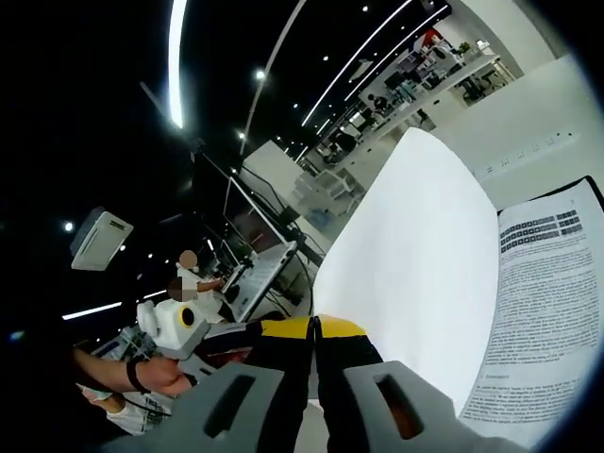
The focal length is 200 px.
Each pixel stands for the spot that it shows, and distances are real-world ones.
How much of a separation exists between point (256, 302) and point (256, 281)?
0.338ft

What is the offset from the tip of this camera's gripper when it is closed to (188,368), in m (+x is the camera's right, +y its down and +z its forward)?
(-0.141, 0.094, 0.029)

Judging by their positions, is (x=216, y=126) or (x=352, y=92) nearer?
(x=216, y=126)

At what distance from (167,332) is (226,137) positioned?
4.133 meters

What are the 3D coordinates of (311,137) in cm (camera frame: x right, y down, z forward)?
(6.6, -248.5, 489.6)

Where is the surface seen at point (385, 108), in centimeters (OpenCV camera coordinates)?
(204.5, -330.4, 434.9)

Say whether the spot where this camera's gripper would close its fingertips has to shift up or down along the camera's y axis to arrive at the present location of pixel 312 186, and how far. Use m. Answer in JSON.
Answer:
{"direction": "up", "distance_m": 0.899}

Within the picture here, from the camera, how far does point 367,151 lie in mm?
2388

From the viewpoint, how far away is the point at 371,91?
4257 millimetres

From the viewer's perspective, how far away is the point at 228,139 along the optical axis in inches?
139.17

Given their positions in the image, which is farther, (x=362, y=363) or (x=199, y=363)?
(x=199, y=363)

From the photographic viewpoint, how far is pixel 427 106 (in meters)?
1.544

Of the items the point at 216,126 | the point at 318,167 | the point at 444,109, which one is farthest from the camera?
the point at 318,167

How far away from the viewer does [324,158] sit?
4.733 metres

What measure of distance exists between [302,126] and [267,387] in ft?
18.158

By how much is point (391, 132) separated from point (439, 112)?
0.912 meters

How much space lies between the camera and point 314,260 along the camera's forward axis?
706mm

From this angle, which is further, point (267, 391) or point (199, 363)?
point (199, 363)

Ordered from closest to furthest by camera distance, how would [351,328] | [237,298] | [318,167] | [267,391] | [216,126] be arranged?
[267,391] < [351,328] < [237,298] < [216,126] < [318,167]

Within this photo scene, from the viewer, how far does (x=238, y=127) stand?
340.3 cm

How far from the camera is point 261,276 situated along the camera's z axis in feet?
1.758

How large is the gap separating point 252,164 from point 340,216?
239.9 cm

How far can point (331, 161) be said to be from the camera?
4.701 m

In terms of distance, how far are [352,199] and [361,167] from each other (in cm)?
73.8

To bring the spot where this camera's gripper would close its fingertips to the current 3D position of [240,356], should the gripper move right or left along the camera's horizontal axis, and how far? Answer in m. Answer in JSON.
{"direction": "left", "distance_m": 0.105}

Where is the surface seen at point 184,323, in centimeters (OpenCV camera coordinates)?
(-14.6, 10.8, 18.1)

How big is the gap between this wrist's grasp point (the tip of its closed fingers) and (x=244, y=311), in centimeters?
36.8
